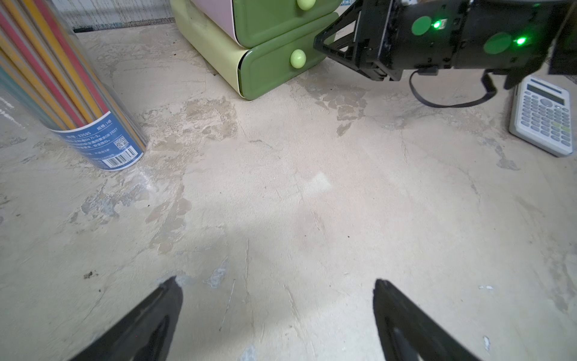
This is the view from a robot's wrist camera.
### Estimate the vertical offset, in the gripper's frame, from the end-effector axis to the drawer @ (x=253, y=20). (Unit: cm) Roughly is fine.
13 cm up

### Which way, and how far, should the hand shift sideways to be centered on the drawer @ (x=253, y=20) (cm)? Roughly is fine.
3 cm left

### From the tips of the fingers, how far forward along the approach axis is the drawer @ (x=253, y=20) (cm)? Roughly is fine.
20 cm

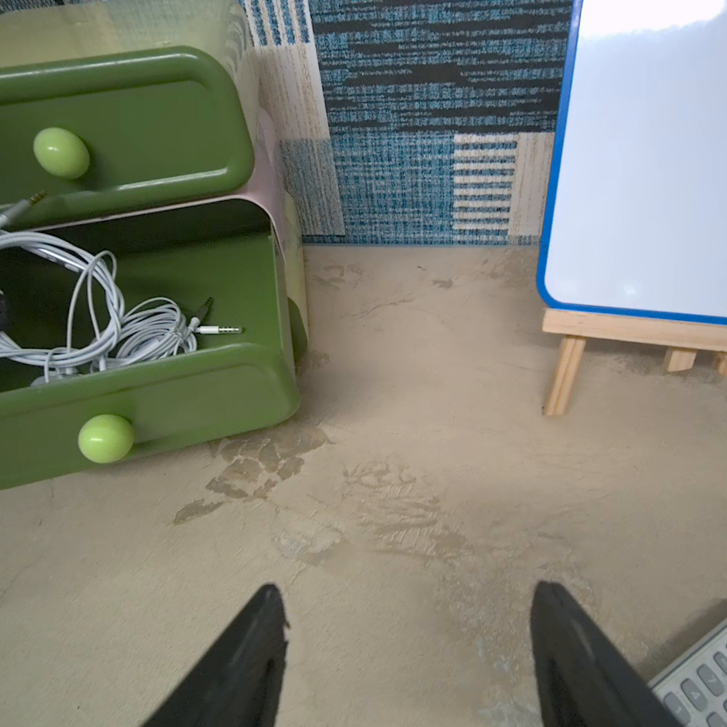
### Estimate the vertical offset, in the gripper's frame, from the end-effector axis to the drawer knob @ (x=62, y=151). (Unit: cm) Roughly is fine.
9 cm up

### Which way, and how far, should the hand shift sideways to be centered on the drawer knob @ (x=62, y=151) (cm)? Roughly is fine.
20 cm left

### From the tips of the fingers, how far forward along the approach axis is the drawer knob @ (x=62, y=151) (cm)? Roughly is fine.
20 cm

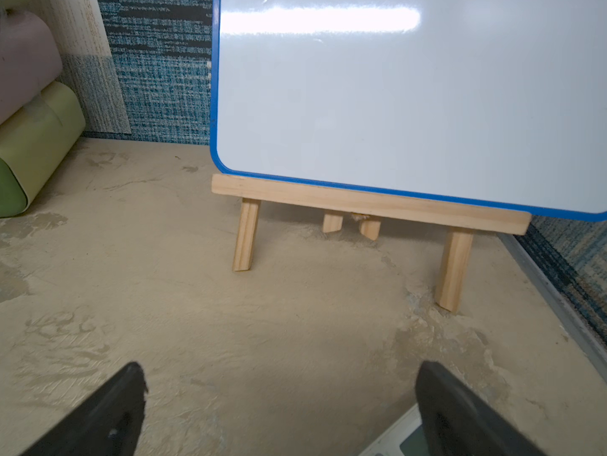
### Estimate the vertical offset, in the gripper's frame, from the end-effector axis to the whiteboard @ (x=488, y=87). (Unit: cm) Roughly is fine.
8 cm up

### Which way, and how far, should the hand shift sideways to be centered on the whiteboard (cm)? Roughly is fine.
13 cm right

### From the tips of the fingers, how far forward along the approach axis is the whiteboard (cm)? Roughly is fine.
14 cm

